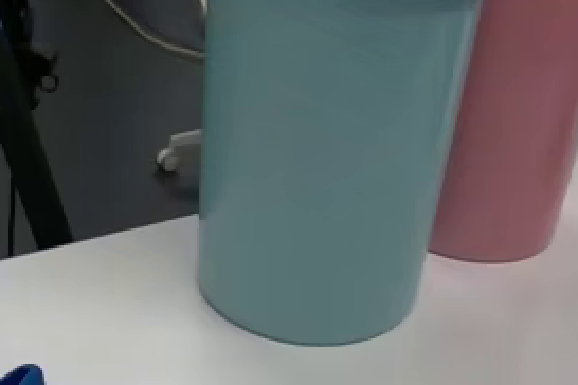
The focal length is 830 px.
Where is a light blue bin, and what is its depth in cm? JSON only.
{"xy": [331, 104], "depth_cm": 39.5}
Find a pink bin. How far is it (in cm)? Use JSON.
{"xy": [543, 43], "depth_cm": 50.1}
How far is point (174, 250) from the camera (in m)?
0.534
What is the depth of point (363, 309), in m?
0.464
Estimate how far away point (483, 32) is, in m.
0.500
